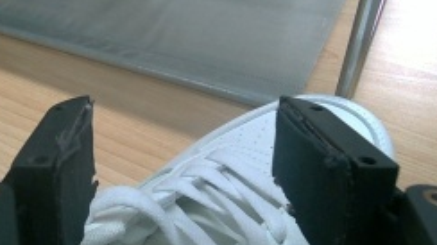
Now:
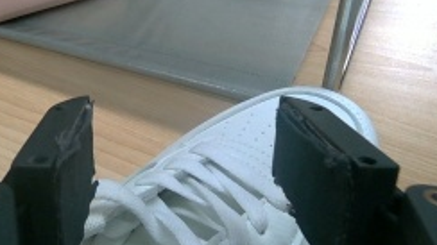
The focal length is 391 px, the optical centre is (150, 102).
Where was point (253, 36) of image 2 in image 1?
[264, 41]
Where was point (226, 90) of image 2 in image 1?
[238, 95]
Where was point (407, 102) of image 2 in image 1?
[419, 112]
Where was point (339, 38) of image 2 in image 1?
[355, 46]
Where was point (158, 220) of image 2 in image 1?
[177, 228]
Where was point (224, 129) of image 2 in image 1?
[239, 136]
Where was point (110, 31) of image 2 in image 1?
[120, 33]
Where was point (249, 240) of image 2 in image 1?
out of view
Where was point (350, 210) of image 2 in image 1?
on the gripper
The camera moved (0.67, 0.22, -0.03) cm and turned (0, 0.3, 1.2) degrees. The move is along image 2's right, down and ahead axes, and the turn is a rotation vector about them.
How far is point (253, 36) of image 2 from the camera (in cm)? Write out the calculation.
Match in image 1: (264, 41)
Lens distortion: small
Corrected for the turn = (264, 41) rotated by (0, -0.3, -1.2) degrees = (260, 39)
Shift in x = 260 - 253 = 7 px, too small to triangulate
Depth ~ 33.3 cm
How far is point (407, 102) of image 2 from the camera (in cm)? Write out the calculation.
Match in image 1: (419, 112)
Lens distortion: small
Corrected for the turn = (419, 112) rotated by (0, -0.3, -1.2) degrees = (416, 106)
Shift in x = 416 - 407 = 9 px, too small to triangulate
Depth ~ 26.0 cm
